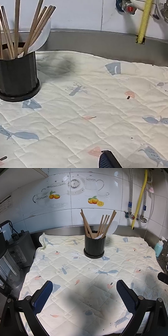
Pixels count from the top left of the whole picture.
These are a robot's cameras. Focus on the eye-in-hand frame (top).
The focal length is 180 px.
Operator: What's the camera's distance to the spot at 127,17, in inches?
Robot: 19.6 inches or so.
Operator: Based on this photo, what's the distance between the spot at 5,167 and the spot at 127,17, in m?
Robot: 0.490 meters or so.
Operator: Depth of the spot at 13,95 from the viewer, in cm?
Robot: 38.7 centimeters from the camera.
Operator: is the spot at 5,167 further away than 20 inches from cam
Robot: nope
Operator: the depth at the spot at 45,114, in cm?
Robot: It's 36.8 centimeters away.
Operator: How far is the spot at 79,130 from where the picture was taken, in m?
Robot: I'd estimate 0.341 meters.
